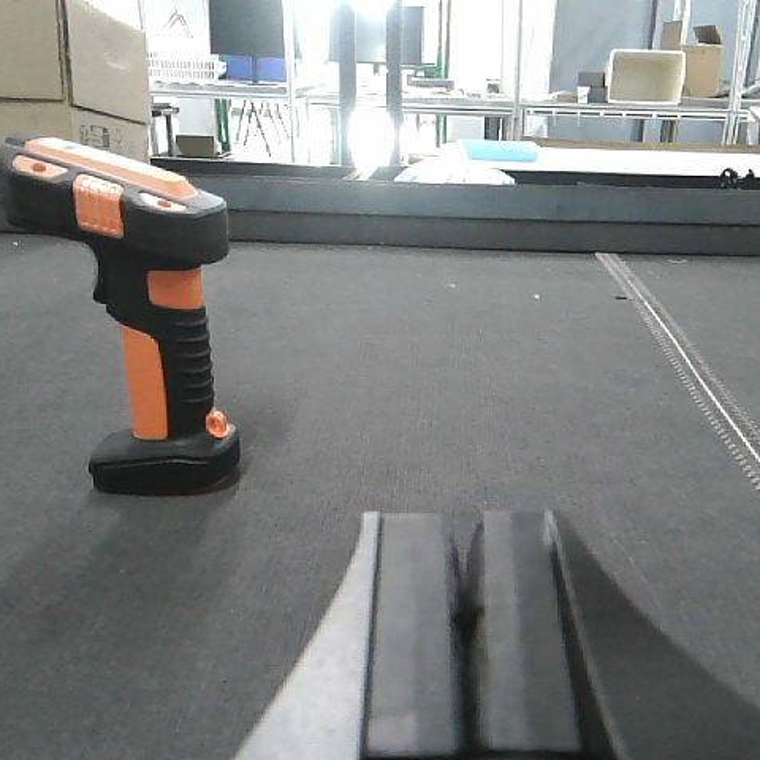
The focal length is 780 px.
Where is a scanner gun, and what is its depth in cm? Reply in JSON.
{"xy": [155, 317], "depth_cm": 40.0}
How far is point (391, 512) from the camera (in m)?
0.42
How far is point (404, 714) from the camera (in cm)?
7.6
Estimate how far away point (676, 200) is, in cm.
99.3
